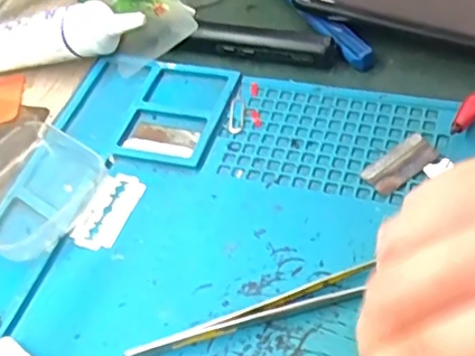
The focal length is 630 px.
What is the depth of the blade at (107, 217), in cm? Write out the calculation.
Endpoints: (128, 175), (84, 248)
Real size ≈ 4.2 cm
Apparent size = sqrt((128 - 84)^2 + (248 - 175)^2) = 85 px
Depth = focal length * real size / apparent size = 630 * 4.2 / 85 = 31.1 cm
